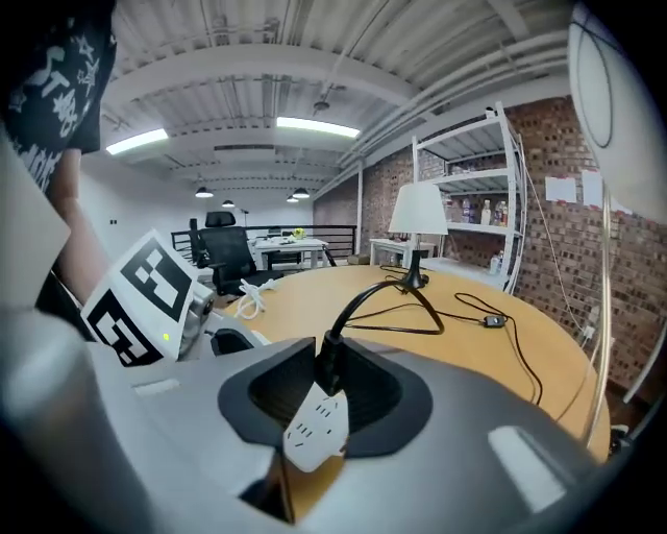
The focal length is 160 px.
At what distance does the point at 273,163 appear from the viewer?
3.614m

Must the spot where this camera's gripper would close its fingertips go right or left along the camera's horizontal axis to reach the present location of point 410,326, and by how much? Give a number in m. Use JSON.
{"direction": "right", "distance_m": 0.172}

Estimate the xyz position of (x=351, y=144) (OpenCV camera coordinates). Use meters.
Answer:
(0.359, -2.253, 2.602)

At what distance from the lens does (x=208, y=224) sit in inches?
50.86

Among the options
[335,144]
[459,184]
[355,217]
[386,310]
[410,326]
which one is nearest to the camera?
[410,326]

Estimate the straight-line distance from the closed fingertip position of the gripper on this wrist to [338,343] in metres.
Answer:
0.016

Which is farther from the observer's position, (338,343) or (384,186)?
(384,186)

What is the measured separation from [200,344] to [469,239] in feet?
6.735

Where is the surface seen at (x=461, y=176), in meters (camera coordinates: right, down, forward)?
(0.993, -0.656, 0.926)

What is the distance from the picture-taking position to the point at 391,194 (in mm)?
2496

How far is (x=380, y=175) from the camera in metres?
2.662

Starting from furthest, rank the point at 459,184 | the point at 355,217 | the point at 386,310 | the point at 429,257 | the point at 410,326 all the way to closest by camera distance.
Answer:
1. the point at 355,217
2. the point at 429,257
3. the point at 459,184
4. the point at 386,310
5. the point at 410,326

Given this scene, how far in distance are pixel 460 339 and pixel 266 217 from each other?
5.326m

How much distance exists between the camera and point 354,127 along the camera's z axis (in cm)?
169.0

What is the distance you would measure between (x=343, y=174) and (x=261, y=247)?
129.98 inches

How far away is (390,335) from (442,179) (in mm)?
1426

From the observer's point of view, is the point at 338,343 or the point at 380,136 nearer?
the point at 338,343

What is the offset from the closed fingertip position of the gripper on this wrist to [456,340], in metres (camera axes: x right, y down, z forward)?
(0.252, 0.104, 0.136)

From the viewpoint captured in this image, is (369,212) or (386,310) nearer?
(386,310)

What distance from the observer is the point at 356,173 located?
3.357 metres

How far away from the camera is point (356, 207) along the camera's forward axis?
350.8 cm

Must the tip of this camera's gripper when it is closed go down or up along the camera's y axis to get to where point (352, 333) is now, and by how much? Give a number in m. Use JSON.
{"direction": "down", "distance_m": 0.087}

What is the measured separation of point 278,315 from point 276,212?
5053 mm

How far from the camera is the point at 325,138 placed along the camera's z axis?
244.9cm

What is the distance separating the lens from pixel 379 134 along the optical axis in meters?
2.028

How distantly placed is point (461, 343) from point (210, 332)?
1.282ft

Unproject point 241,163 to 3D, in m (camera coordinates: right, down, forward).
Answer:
(-2.431, -2.598, 3.402)
